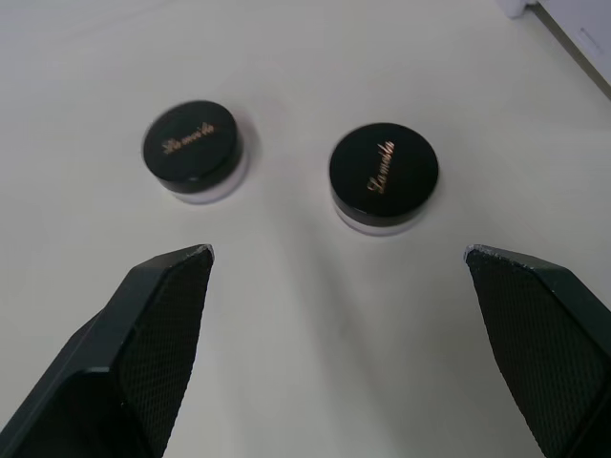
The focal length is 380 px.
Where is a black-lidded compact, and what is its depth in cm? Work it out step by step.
Location: (383, 166)
Edge pixels: (346, 223), (412, 129)
Size in pixels = sqrt((412 - 346)^2 + (223 - 129)^2) = 115 px
Physical size: about 5.6 cm
Distance from the camera = focal length * physical size / size in pixels = 380 * 5.6 / 115 = 18.5 cm
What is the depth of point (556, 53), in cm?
21.6
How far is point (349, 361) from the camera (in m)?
0.169
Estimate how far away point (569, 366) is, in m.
0.062
